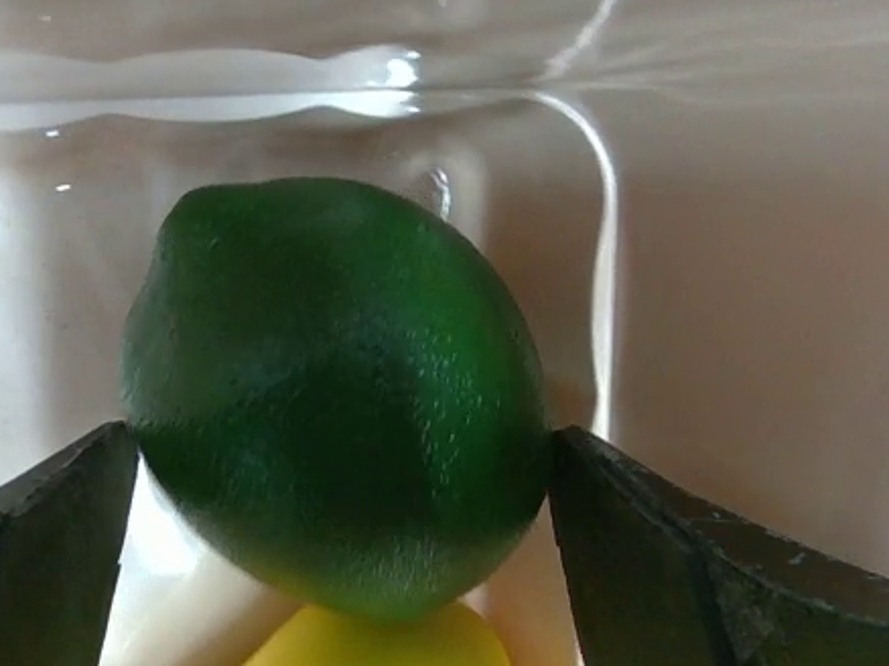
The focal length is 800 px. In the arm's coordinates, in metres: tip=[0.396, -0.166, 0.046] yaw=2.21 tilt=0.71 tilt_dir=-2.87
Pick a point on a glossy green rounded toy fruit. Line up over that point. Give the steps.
Glossy green rounded toy fruit: at (333, 405)
Where the gripper would land: (342, 448)
Error right in the picture: about -0.010 m
Error up in the picture: about 0.018 m
Picture right, in the arm's axes = (cos(yaw), sin(yaw)) = (cos(2.21), sin(2.21)) = (-0.597, 0.803)
Picture up, in the arm's axes = (-sin(yaw), cos(yaw)) = (-0.803, -0.597)
Move = error right * picture right + error up * picture up = -0.010 * (-0.597, 0.803) + 0.018 * (-0.803, -0.597) = (-0.008, -0.019) m
Target = tip + move = (0.396, -0.166) + (-0.008, -0.019) = (0.388, -0.185) m
Distance to move = sqrt((-0.008)^2 + (-0.019)^2) = 0.021 m
Lined up before moving (within 0.02 m)? 0.021 >= 0.02, so no
